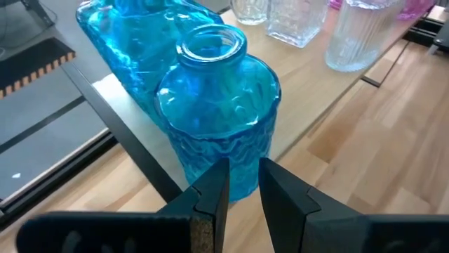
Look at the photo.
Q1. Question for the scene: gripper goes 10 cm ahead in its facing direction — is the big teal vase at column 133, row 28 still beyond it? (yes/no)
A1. no

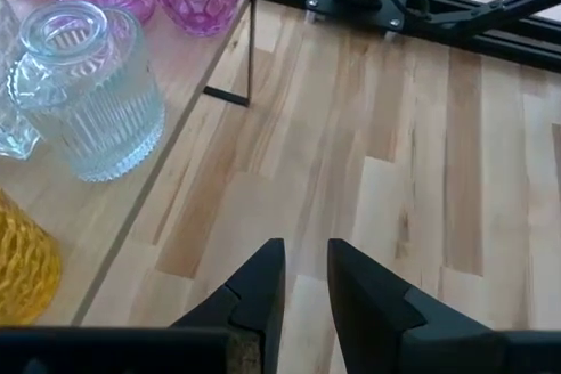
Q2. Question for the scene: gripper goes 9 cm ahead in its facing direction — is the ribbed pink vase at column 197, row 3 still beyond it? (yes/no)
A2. yes

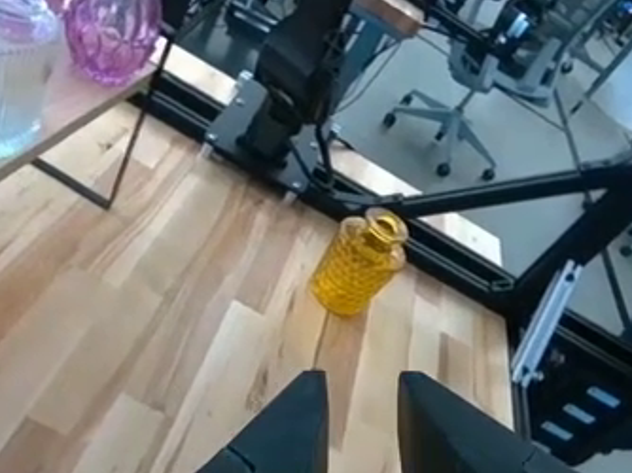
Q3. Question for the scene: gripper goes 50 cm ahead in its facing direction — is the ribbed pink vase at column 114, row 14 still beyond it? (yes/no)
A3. no

